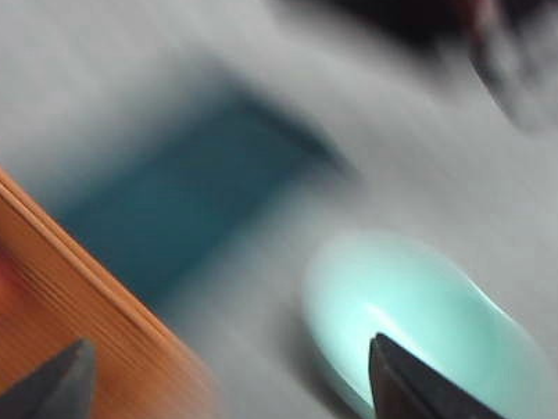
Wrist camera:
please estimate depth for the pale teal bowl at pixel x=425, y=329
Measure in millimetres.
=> About 447 millimeters.
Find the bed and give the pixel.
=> I can't answer that: there isn't a bed in the photo.
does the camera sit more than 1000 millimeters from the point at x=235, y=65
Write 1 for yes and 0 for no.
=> 0
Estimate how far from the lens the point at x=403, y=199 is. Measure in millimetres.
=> About 572 millimeters.
